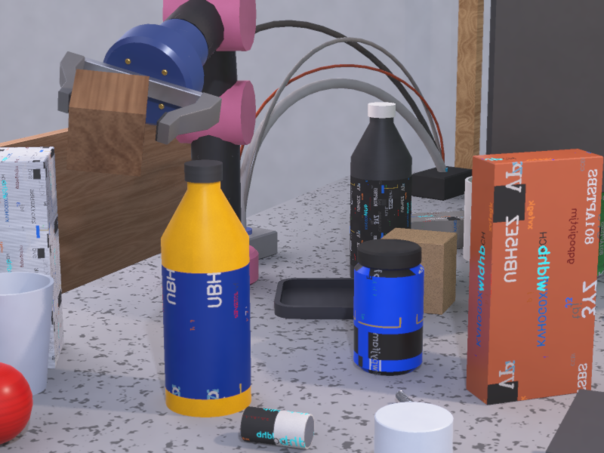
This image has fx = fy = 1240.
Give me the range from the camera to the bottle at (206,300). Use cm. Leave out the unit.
95.7
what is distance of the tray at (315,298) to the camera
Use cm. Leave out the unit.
128.6
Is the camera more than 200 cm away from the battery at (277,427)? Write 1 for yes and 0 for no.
0
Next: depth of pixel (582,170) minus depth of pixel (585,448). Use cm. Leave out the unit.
18.9
